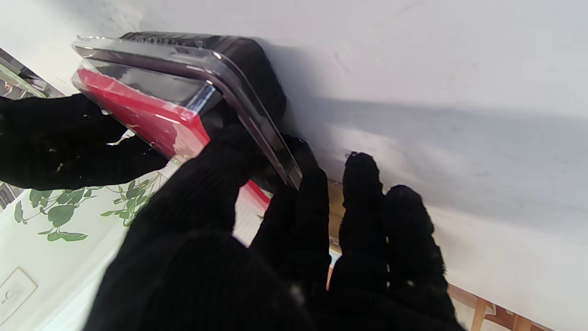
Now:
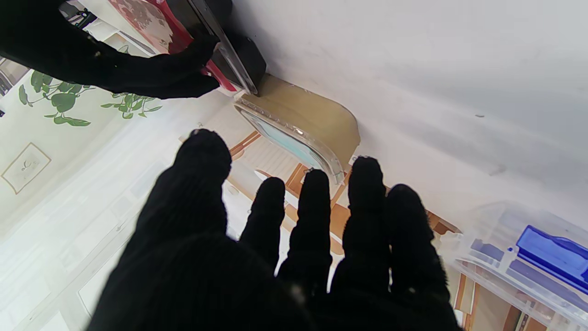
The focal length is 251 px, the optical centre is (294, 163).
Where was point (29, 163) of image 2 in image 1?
[12, 293]
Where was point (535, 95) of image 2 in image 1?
out of view
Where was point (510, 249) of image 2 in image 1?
out of view
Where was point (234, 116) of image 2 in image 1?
[246, 210]
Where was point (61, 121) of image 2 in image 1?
[55, 237]
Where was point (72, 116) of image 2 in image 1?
[68, 230]
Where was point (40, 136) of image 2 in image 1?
[30, 258]
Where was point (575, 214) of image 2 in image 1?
out of view
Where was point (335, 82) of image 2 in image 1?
[402, 178]
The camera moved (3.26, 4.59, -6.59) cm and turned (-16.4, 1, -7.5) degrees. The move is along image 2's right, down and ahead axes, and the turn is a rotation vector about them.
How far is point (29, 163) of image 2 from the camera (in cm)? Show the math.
In image 1: (12, 293)
Lens distortion: too large to triangulate
Depth by eye ≈ 71.4 cm
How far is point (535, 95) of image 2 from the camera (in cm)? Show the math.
In image 1: out of view, so can't triangulate
Depth by eye ≈ 12.5 cm
